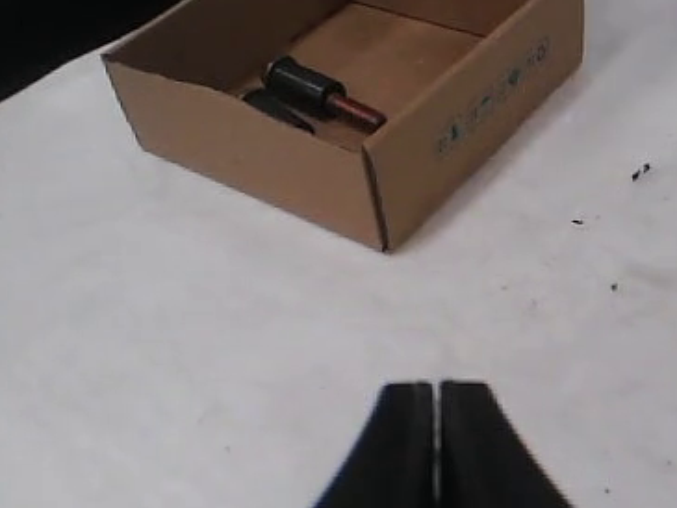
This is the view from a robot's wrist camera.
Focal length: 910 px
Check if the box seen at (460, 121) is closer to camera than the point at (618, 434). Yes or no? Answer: no
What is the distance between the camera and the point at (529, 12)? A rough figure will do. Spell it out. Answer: thirty-seven centimetres
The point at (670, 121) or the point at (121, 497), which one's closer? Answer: the point at (121, 497)
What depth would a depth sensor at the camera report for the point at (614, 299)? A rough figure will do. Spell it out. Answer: thirty-one centimetres
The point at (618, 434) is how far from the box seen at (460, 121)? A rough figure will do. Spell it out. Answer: thirteen centimetres
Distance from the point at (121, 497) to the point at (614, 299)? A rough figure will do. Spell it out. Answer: seventeen centimetres
